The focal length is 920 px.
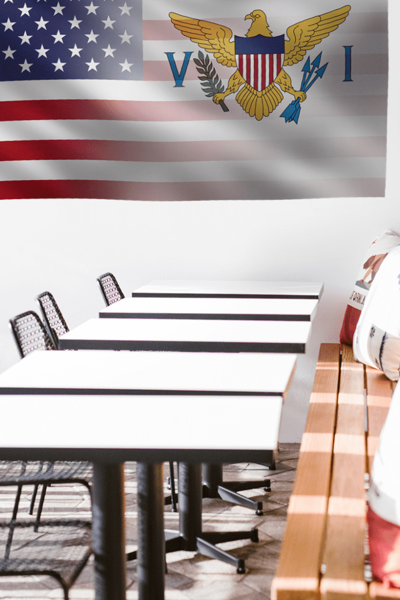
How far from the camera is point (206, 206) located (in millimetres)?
5290

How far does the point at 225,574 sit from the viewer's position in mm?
3539

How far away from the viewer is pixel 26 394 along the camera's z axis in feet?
9.16

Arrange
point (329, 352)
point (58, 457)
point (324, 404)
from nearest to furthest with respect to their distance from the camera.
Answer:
1. point (58, 457)
2. point (324, 404)
3. point (329, 352)

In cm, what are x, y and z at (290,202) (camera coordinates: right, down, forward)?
(52, -56, 520)

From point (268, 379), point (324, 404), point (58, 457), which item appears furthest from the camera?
point (324, 404)

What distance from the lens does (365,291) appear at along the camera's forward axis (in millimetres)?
4726

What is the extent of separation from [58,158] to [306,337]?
2.41 metres

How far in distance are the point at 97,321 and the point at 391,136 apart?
2.09 m

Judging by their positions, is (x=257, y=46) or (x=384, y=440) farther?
(x=257, y=46)

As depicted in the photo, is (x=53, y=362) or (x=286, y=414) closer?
(x=53, y=362)

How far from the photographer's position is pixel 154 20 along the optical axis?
5201 millimetres

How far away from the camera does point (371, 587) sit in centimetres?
225

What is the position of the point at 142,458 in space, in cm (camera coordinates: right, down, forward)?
(-13, 37, 218)

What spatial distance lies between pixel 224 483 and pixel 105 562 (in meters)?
2.08

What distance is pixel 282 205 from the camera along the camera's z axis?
5.22m

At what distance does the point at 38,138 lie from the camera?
5.38 m

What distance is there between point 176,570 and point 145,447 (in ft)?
5.15

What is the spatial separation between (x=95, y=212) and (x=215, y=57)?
3.71 feet

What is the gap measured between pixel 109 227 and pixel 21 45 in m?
1.18

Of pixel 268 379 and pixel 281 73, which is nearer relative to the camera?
pixel 268 379

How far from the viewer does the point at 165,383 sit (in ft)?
9.26

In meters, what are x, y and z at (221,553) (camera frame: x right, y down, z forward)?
(0.08, 0.98, 3.63)
